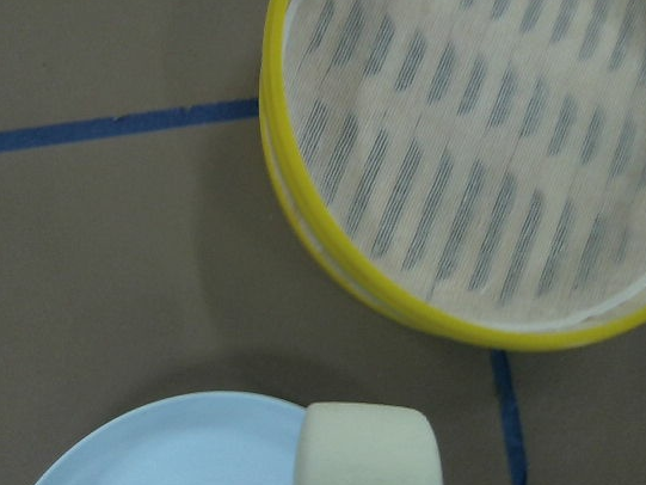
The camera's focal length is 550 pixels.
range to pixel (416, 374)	270 mm.
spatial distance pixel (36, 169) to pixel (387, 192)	164 mm.
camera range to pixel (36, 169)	258 mm.
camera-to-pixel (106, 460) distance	242 mm.
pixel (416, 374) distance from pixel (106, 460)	145 mm.
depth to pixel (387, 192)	255 mm.
